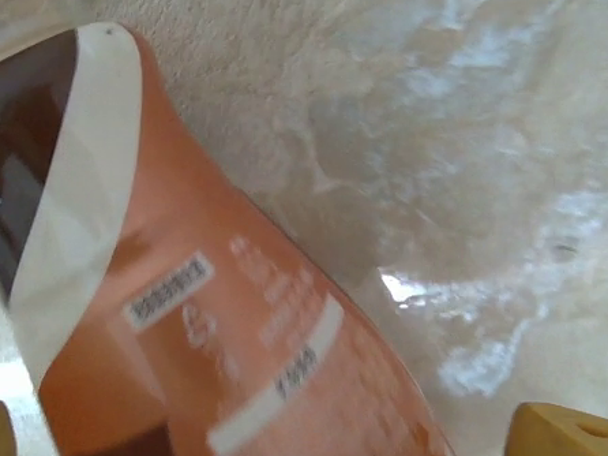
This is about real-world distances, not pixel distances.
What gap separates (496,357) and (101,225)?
9.8 cm

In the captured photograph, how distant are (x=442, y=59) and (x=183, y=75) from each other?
4.6 cm

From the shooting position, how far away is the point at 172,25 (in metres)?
0.090

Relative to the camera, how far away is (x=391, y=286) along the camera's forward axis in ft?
0.379

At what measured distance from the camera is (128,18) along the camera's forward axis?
0.089 metres

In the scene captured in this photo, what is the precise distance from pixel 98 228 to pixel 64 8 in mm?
36

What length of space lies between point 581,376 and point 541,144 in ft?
0.195

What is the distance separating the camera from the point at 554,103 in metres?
0.103

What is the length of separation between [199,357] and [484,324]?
79 millimetres

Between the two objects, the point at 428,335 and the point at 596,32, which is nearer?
the point at 596,32

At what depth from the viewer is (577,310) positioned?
4.82 inches

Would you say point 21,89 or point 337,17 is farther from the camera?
point 337,17

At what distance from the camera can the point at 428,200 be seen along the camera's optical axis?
4.26 inches

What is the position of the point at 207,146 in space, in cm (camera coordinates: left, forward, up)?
(1.8, 10.0, 1.5)

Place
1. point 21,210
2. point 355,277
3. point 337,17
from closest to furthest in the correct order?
point 21,210
point 337,17
point 355,277

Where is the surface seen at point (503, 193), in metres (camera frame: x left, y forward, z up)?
(-0.039, 0.109, 0.007)

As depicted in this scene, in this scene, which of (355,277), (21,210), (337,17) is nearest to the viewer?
(21,210)

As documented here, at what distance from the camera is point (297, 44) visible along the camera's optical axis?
0.308 feet

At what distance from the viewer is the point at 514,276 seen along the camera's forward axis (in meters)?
0.117

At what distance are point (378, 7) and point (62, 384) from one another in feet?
0.251

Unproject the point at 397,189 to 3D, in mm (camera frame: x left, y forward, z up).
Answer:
(-18, 107, 8)

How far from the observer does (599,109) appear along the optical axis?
0.104 m

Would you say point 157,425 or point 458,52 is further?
point 458,52
